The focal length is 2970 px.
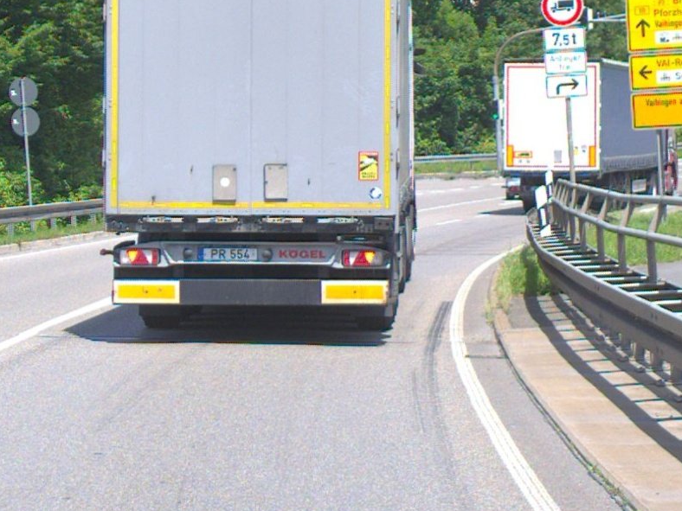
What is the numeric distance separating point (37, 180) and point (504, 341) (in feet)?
129

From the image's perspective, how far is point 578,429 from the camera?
17.5 m

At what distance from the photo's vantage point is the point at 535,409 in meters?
18.9

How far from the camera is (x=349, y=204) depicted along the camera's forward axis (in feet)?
82.1

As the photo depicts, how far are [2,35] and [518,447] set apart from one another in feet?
158

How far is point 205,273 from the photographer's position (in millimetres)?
25285

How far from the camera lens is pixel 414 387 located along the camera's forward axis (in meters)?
20.6

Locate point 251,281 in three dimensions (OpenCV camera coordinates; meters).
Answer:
(-0.77, 0.22, 25.54)

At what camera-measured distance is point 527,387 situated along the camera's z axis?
67.4ft

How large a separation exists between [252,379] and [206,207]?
3989mm

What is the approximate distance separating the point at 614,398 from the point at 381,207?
21.1 ft

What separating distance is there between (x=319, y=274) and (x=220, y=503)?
12.9 meters

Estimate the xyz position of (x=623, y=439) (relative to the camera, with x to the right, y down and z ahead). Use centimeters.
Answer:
(152, 99, 1616)

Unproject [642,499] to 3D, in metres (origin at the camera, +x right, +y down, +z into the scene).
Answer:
(1.37, 1.10, 13.64)

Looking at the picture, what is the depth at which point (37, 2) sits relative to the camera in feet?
218

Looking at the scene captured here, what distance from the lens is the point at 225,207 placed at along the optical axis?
2496cm

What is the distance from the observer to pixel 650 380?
20142 mm
